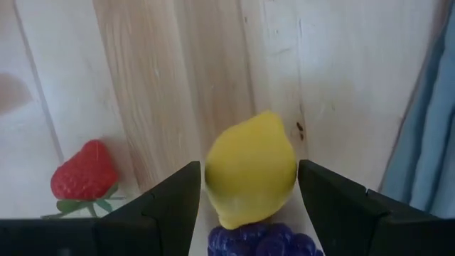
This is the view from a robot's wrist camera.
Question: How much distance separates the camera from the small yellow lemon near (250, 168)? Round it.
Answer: In camera coordinates, the small yellow lemon near (250, 168) has a depth of 9 cm.

